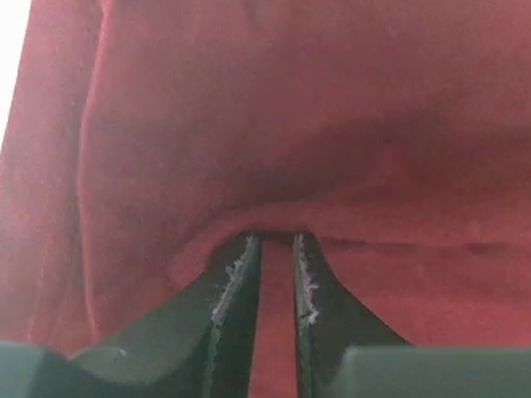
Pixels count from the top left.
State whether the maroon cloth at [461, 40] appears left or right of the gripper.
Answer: With respect to the fingers, the maroon cloth at [461, 40] is located on the right.
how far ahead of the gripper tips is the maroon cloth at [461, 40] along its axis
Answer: The forward distance from the fingertips along the gripper's axis to the maroon cloth at [461, 40] is 2.0 cm.
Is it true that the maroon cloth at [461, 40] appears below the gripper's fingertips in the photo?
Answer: No.
